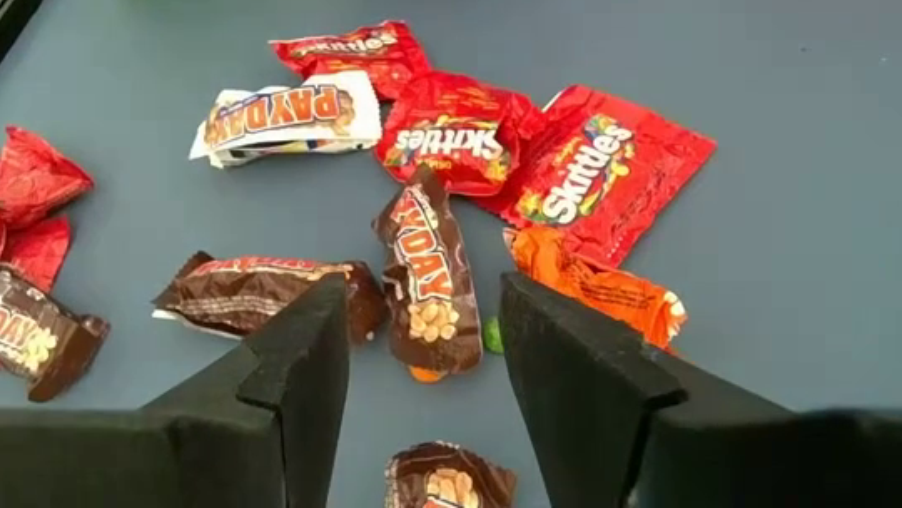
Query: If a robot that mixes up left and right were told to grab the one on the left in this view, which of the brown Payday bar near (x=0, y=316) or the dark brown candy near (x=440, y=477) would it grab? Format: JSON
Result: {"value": "the dark brown candy"}
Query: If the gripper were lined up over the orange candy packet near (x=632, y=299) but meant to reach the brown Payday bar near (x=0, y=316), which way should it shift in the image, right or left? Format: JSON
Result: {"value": "left"}
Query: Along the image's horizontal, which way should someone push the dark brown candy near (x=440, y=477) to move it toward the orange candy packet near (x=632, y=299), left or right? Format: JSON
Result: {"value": "right"}
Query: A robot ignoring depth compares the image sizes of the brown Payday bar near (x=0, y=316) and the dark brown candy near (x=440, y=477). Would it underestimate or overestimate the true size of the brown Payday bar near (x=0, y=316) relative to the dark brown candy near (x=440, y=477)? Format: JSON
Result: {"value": "underestimate"}
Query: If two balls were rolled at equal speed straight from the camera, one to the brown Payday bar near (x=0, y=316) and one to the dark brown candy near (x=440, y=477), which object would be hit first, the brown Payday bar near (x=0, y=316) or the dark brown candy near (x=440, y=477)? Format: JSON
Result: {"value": "the dark brown candy"}
